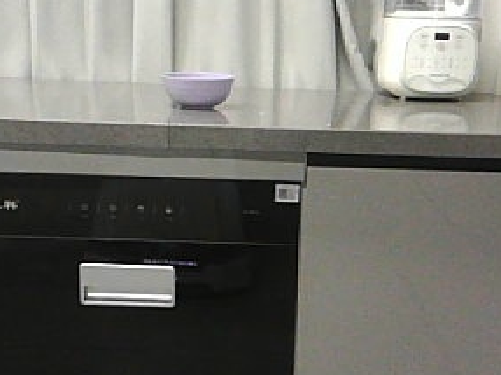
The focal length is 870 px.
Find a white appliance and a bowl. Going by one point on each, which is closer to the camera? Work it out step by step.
White appliance: at (428, 58), depth ≈ 178.2 cm
Bowl: at (197, 90), depth ≈ 154.8 cm
Depths: 154.8 < 178.2
Answer: bowl
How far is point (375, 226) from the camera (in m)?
1.466
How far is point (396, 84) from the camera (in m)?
1.827
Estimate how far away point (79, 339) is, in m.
1.541
